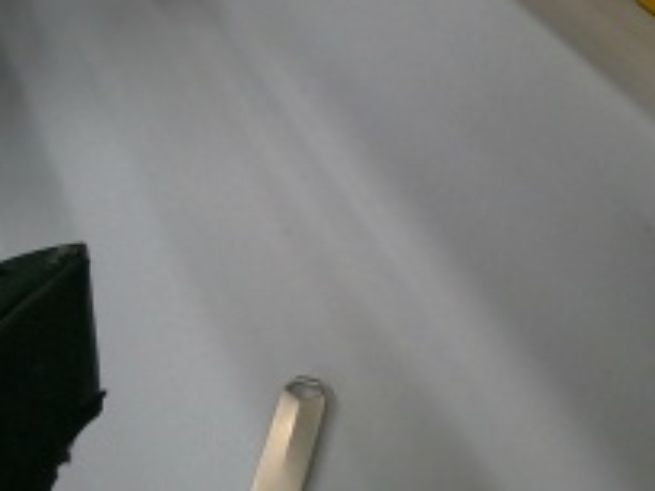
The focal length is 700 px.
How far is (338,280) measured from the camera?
0.203 metres

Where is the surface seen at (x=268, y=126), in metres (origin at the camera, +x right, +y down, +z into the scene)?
(-0.020, -0.041, 0.241)

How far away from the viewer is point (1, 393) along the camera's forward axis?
0.226 feet

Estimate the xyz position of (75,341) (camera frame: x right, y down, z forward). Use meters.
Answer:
(-0.028, 0.011, 0.081)

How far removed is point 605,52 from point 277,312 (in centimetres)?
14.3

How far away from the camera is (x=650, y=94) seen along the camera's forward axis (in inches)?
8.68

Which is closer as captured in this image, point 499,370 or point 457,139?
point 499,370

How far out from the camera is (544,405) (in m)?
0.174

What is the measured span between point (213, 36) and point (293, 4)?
34 millimetres

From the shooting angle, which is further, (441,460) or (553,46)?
(553,46)

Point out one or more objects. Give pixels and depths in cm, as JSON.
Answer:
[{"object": "USB stick", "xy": [290, 457], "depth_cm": 17.8}]

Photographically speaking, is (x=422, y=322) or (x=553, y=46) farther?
(x=553, y=46)

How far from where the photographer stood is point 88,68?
273mm

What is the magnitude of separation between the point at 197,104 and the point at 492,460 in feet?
0.521

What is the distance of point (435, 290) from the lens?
0.644ft

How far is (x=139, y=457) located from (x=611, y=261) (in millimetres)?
138

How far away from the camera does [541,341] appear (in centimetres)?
18.3

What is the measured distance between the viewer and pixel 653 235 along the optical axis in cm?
19.4
